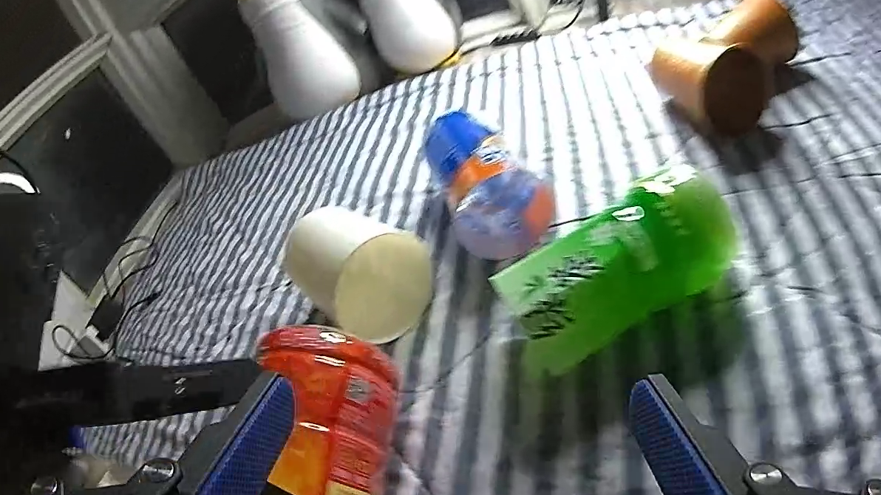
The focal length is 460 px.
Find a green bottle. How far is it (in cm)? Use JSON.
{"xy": [652, 250], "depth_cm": 19.9}
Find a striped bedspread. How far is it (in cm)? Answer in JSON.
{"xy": [533, 470], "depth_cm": 20.5}
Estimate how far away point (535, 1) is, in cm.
59.5
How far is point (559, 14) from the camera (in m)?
0.603
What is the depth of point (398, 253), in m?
0.286
